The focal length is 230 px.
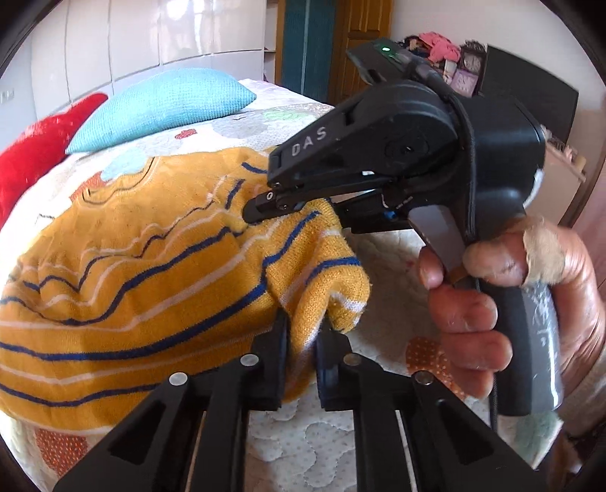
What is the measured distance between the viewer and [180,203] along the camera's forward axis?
18.0cm

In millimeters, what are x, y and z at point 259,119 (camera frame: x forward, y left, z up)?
(377, 77, 248)

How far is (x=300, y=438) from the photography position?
0.09 metres

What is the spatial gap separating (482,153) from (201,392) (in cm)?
13.0

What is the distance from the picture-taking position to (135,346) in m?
0.09

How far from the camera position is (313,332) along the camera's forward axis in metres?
0.10

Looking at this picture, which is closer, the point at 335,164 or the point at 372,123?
the point at 372,123

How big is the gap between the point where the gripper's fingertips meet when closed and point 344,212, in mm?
79

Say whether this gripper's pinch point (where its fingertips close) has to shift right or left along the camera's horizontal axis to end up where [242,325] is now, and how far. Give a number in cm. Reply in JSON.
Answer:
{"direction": "left", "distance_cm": 2.9}

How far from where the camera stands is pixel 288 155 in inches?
4.03

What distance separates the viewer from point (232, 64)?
53.60 inches

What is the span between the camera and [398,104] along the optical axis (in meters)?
0.06

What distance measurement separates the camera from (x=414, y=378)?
0.216ft

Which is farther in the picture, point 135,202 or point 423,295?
point 135,202

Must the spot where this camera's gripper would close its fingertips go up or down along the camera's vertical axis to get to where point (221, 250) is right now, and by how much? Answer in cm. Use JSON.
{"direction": "up", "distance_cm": 3.6}

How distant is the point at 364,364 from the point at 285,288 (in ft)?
0.19

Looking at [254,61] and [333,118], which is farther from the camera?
[254,61]

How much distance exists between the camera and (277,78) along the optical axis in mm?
2094

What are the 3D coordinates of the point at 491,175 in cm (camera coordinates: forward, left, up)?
(6.3, -7.3, 3.0)

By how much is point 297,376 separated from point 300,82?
10.661 feet

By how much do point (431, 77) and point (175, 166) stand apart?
0.27 meters

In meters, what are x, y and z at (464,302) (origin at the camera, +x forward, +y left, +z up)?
(0.079, -0.068, -0.020)

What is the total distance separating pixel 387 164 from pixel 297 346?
0.292 feet

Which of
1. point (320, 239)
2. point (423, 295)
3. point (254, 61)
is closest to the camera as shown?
point (320, 239)

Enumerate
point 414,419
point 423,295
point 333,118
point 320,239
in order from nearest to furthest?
point 414,419 → point 333,118 → point 320,239 → point 423,295

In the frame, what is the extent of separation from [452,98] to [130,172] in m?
0.39

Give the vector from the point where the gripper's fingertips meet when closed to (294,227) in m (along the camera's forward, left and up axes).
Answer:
(0.006, 0.004, 0.050)
